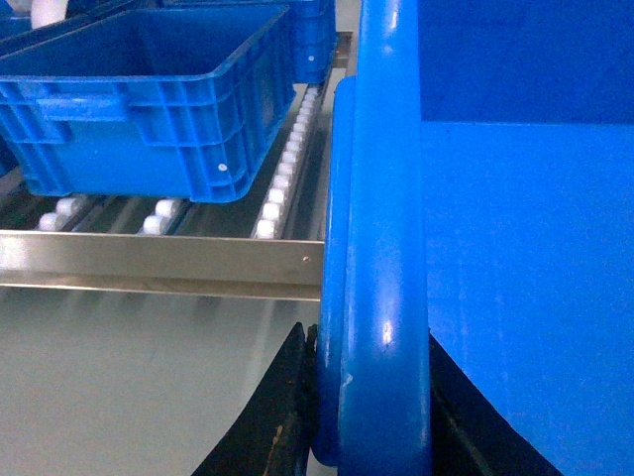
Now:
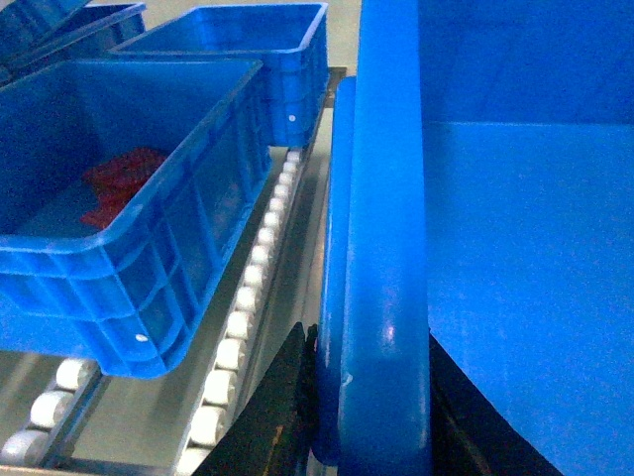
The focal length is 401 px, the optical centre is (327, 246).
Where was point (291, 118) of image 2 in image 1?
[310, 58]
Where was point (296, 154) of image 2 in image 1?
[314, 89]
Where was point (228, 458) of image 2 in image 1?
on the gripper
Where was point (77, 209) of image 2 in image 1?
hidden
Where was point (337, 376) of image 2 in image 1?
on the gripper
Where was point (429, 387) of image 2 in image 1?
on the gripper
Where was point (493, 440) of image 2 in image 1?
on the gripper
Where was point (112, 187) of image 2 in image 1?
hidden
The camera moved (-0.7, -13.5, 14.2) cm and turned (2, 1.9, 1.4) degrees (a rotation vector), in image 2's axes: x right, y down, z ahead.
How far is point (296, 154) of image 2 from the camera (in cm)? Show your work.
In image 1: (314, 89)
Lens distortion: small
Corrected for the turn = (314, 89) rotated by (-2, -1.9, -1.4) degrees = (297, 105)
Shift in y = 105 - 154 = -49 px
Pixels from centre = 105 - 246 = -141 px
Depth = (focal length × move down - pixels from centre × move ahead) / shift = (401 × (-13.5) - (-141) × 14.2) / (-49) = (-5413.5 - (-2002.2)) / (-49) = -3411.3 / (-49) = 69.6 cm
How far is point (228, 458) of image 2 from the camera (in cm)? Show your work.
In image 1: it moves with the camera, so can't triangulate
Estimated depth ≈ 6.2 cm
